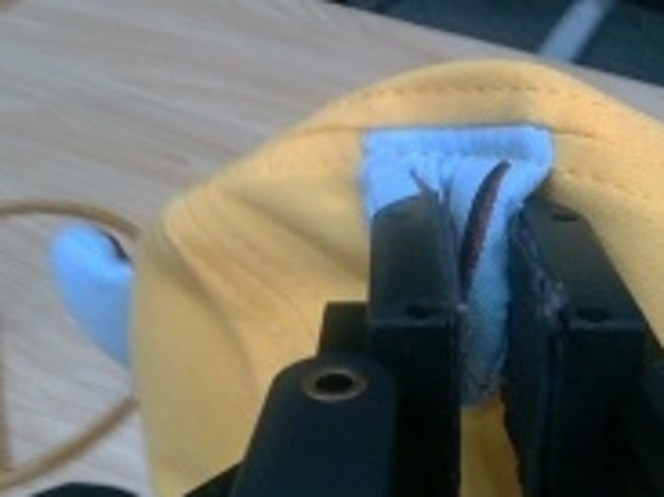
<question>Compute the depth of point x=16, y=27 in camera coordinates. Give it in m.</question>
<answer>0.532 meters.</answer>
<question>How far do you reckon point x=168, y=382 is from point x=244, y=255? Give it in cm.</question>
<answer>3.3 centimeters.</answer>
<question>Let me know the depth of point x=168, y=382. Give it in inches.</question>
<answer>6.2 inches.</answer>
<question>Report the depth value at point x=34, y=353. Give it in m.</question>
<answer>0.342 meters.</answer>
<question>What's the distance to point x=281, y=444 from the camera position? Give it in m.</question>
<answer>0.065 meters.</answer>
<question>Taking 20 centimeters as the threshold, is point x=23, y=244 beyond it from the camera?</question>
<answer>Yep.</answer>
